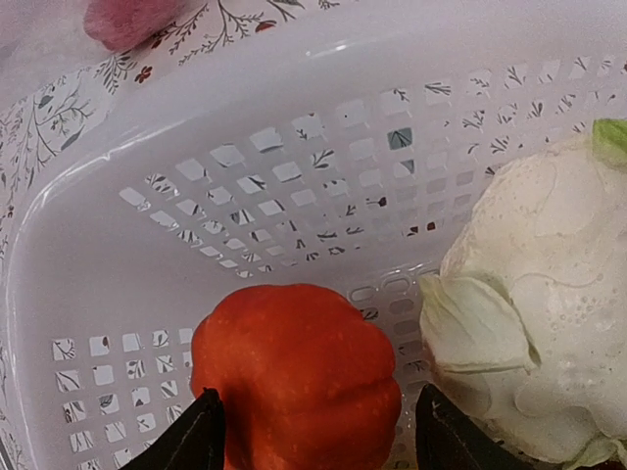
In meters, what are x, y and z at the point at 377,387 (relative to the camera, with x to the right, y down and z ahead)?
(0.017, 0.043, 0.085)

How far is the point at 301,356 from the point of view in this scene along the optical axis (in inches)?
3.12

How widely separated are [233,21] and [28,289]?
21.7 cm

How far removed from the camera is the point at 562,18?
0.174ft

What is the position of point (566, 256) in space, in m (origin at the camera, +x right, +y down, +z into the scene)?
(0.057, 0.005, 0.060)

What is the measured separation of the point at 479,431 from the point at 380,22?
3.76 inches

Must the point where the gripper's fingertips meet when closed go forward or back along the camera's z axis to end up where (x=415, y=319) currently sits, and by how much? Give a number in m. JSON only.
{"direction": "forward", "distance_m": 0.049}

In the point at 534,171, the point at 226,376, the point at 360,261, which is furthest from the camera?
the point at 360,261

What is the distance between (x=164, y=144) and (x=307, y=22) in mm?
47

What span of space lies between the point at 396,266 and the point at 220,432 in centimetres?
9.9

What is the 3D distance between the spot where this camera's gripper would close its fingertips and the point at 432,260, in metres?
0.082

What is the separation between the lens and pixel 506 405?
79 millimetres

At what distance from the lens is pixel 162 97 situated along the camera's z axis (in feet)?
0.241

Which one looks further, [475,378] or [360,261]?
[360,261]

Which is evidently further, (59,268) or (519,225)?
(59,268)

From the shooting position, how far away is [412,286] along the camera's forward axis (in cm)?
14.6

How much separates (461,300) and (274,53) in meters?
0.074

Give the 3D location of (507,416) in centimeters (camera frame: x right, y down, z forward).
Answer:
(5.9, 5.6, 8.0)

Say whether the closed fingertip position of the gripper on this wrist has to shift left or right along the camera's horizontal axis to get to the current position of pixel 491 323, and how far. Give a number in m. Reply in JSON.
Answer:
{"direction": "right", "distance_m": 0.043}

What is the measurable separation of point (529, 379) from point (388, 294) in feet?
0.266

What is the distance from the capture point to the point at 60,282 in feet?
0.296

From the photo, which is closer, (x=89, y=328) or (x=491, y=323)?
(x=491, y=323)

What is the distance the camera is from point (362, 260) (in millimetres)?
146

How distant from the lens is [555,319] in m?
0.063

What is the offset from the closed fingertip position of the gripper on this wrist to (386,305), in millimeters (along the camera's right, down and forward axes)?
(31, -19, 54)

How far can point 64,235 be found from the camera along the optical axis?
0.089 m

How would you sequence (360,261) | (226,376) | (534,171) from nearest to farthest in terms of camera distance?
(534,171) → (226,376) → (360,261)
